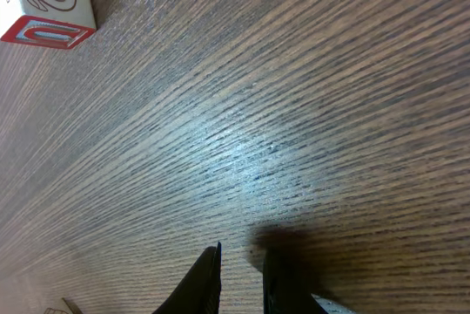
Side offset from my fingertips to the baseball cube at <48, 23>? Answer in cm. left: 8.0 cm
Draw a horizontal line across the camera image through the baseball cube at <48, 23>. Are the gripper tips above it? no
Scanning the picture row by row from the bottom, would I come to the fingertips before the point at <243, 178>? yes
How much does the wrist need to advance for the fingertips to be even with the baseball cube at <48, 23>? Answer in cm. 5.5 cm
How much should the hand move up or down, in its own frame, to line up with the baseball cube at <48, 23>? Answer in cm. up: 7.3 cm
